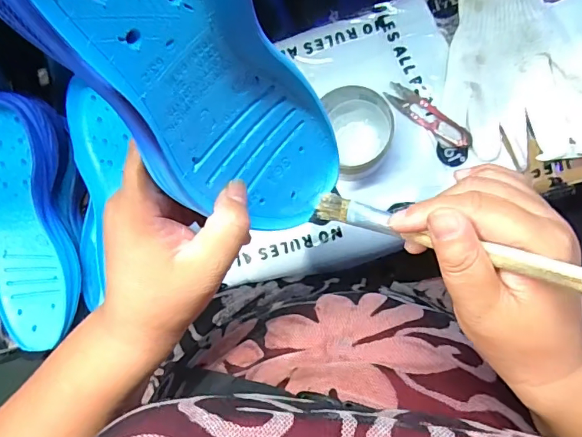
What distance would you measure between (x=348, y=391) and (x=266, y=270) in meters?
0.233

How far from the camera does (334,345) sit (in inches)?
12.50

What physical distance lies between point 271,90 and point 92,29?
0.347 feet

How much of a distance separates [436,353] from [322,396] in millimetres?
86

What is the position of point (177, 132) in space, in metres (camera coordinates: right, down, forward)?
(-0.053, -0.040, 0.217)

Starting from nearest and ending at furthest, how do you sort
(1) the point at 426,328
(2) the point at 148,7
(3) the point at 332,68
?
(2) the point at 148,7 → (1) the point at 426,328 → (3) the point at 332,68

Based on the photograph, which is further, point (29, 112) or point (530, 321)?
point (29, 112)

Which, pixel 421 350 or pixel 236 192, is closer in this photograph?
pixel 236 192

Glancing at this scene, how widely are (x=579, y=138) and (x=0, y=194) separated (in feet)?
1.886

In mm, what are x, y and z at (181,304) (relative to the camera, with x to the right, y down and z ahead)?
(-59, 46, 249)

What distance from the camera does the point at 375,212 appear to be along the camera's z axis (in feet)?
0.917

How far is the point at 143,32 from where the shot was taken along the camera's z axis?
7.03 inches

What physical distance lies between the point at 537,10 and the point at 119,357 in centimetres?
50.7

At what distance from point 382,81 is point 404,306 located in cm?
26.1

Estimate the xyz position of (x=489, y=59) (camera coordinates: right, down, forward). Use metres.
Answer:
(0.205, -0.164, 0.493)

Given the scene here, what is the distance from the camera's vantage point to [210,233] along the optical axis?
247 millimetres

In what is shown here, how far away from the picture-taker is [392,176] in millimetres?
502

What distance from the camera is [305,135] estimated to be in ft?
0.927

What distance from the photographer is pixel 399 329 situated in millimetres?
330

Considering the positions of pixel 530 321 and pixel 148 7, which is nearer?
pixel 148 7

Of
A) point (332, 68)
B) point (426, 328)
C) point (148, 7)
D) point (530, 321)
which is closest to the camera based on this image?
point (148, 7)

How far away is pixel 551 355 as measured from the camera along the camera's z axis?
23.4cm

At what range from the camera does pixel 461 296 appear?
0.229 m
